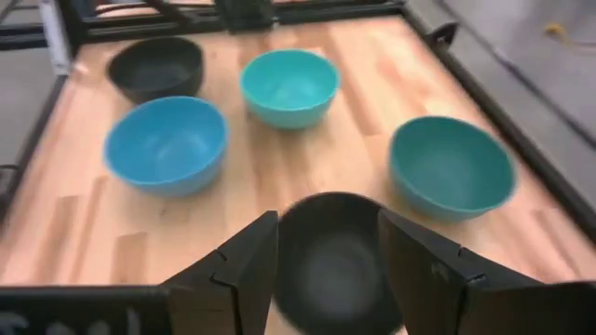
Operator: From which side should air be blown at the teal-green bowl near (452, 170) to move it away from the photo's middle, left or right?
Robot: left
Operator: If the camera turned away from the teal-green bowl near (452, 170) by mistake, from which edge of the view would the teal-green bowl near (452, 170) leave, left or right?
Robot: right
